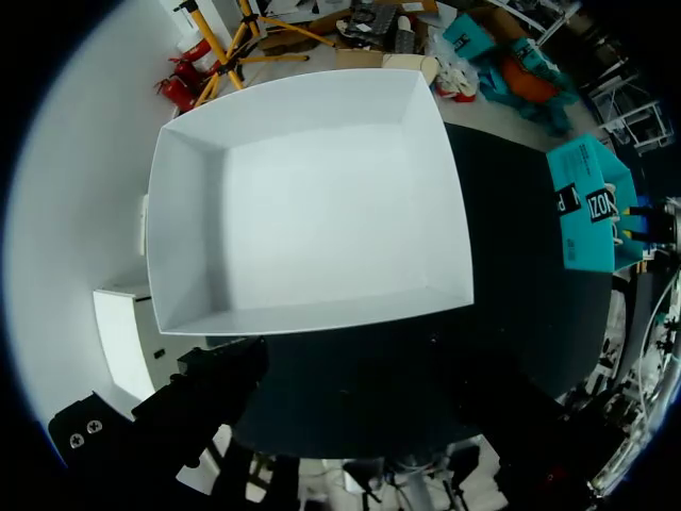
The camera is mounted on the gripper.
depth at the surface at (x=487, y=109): 41.8 inches
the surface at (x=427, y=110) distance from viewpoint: 8.8 inches
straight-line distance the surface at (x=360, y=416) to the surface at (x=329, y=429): 2.7 inches
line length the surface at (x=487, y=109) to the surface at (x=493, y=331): 61.3 inches
